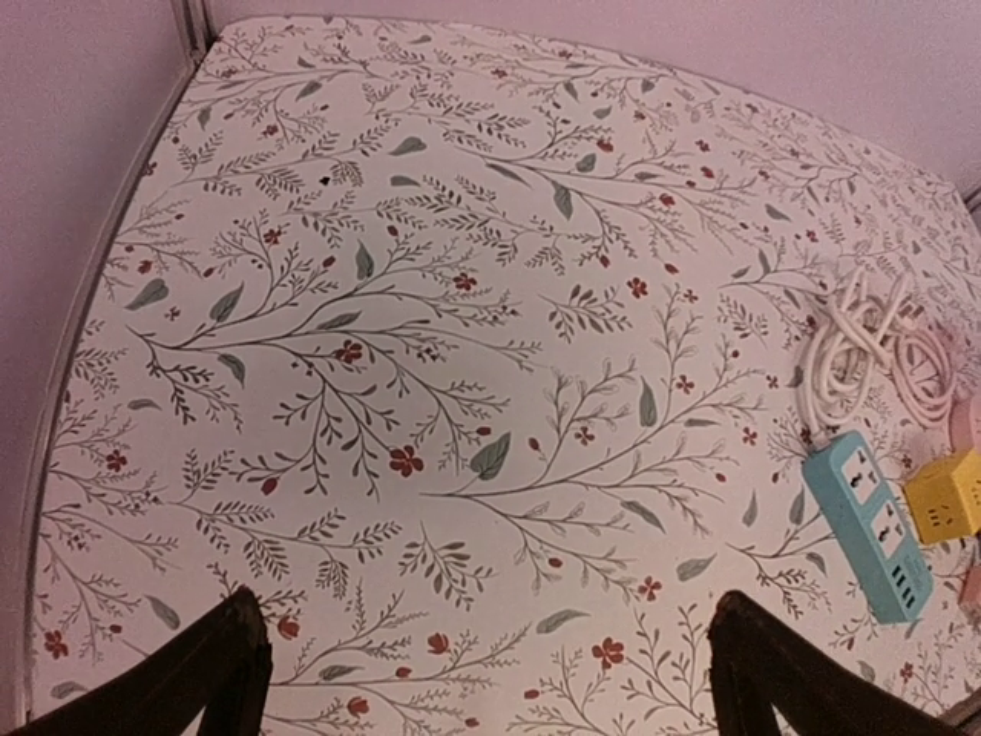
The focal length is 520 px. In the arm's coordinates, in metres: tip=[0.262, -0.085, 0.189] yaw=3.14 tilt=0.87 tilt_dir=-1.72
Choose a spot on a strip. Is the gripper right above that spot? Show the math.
Strip: pixel (868, 519)
Spot straight below the gripper: (424, 600)
Offset right in the image ≈ 0.305 m
Offset up in the image ≈ 0.029 m
Image right, in the arm's axes = (cos(yaw), sin(yaw)) = (cos(3.14), sin(3.14)) = (-1.000, 0.002)
Image up, in the arm's axes = (-sin(yaw), cos(yaw)) = (-0.002, -1.000)
Move = offset right * image right + offset up * image up = 0.305 * (-1.000, 0.002) + 0.029 * (-0.002, -1.000) = (-0.305, -0.028) m
Goal = tip + move = (0.262, -0.085) + (-0.305, -0.028) = (-0.043, -0.113) m
Length of the move = sqrt((-0.305)^2 + (-0.028)^2) = 0.306 m
Lined up (within 0.02 m)? 0.306 >= 0.02, so no
